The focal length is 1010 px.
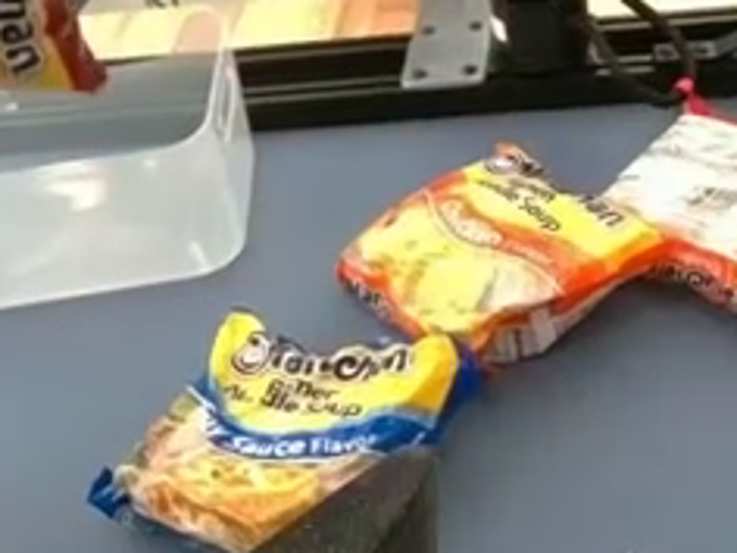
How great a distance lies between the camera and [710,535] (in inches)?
13.85

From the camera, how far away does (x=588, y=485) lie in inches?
15.01

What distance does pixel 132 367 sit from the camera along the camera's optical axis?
1.613 feet

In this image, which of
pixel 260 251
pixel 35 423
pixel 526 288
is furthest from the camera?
pixel 260 251

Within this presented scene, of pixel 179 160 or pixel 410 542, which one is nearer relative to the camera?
pixel 410 542

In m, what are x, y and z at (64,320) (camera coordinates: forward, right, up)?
(0.527, -0.147, -0.022)

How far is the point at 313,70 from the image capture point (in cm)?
64.8

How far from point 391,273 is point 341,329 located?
41 mm

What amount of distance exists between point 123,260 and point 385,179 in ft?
0.469

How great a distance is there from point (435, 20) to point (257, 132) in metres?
0.134

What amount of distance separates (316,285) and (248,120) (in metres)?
0.156

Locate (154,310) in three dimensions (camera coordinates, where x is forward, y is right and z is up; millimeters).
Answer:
(519, -102, -17)

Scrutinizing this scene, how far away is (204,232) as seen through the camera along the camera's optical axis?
1.702 feet

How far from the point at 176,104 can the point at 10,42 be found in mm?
257

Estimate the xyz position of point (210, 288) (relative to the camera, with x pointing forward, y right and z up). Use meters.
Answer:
(0.523, -0.076, -0.007)

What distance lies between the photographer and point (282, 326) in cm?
49.1

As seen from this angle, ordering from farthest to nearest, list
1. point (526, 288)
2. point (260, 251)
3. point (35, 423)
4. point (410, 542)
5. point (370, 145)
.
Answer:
point (370, 145) → point (260, 251) → point (35, 423) → point (526, 288) → point (410, 542)

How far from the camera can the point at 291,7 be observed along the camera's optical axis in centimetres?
73.9

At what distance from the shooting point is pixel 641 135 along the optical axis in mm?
547

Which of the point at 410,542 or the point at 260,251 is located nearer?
the point at 410,542

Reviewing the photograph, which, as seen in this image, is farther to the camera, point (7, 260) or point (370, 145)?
point (370, 145)

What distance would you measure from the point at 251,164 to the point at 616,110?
0.209m

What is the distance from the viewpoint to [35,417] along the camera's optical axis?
480 mm
